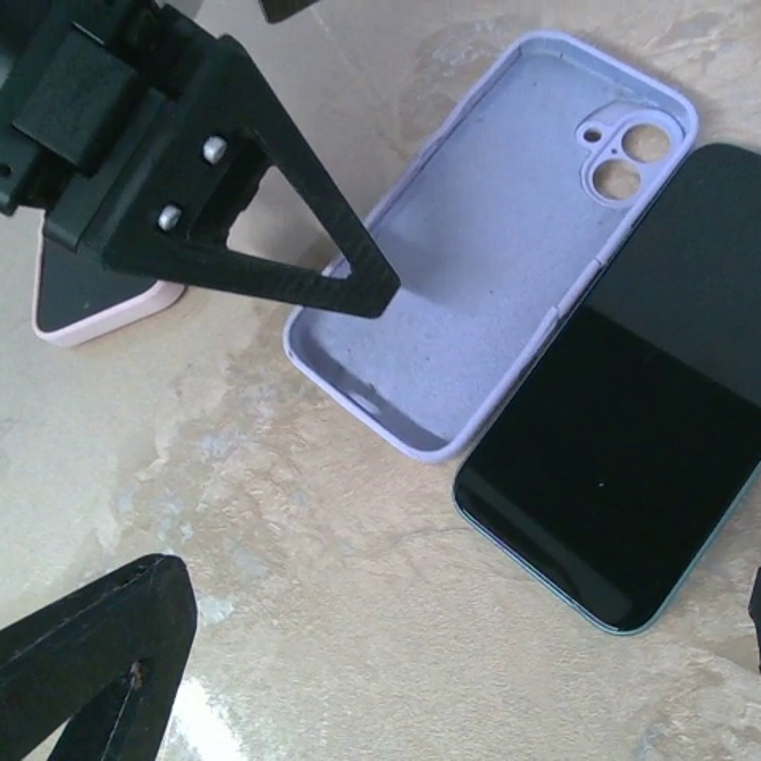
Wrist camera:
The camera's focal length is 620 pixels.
how far ahead of the gripper tips is the lavender phone case at pixel column 497, row 229 along its axis
In millimeters, please.
154 mm
aim check on the lavender phone case at pixel column 497, row 229, tolerance 10 mm
no
